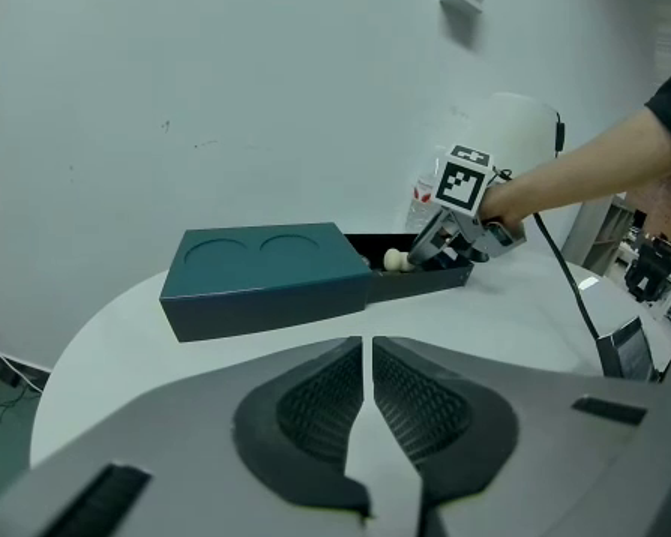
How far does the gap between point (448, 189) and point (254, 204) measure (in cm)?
34.7

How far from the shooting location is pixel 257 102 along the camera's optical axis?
0.316m

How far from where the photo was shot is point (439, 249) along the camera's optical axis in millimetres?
328

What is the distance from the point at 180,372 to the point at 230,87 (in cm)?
41.1

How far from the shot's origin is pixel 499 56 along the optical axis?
0.298m

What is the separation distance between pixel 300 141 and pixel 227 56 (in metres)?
0.197

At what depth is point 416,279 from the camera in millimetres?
336

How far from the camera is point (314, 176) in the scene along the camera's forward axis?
0.413 m

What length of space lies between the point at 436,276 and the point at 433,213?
0.574 ft

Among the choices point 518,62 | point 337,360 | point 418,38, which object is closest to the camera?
point 337,360

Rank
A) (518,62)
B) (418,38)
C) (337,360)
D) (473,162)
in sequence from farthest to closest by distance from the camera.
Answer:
(518,62) → (418,38) → (473,162) → (337,360)

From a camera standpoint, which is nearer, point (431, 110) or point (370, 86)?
point (370, 86)

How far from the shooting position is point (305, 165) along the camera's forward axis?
0.398 metres

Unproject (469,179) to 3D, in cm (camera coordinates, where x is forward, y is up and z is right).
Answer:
(24.0, 11.0, 16.8)

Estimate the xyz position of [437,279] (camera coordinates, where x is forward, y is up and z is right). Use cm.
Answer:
(35.2, -2.2, 16.7)

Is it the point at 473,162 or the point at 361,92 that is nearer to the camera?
the point at 473,162

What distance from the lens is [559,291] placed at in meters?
0.383

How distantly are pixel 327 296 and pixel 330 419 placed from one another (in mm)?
194

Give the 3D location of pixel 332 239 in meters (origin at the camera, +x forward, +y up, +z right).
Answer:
(0.344, 0.044, -0.005)

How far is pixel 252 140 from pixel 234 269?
24.3 centimetres

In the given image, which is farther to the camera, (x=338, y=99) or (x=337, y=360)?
(x=338, y=99)

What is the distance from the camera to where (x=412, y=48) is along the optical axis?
11.35 inches

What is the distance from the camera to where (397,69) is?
0.312 m
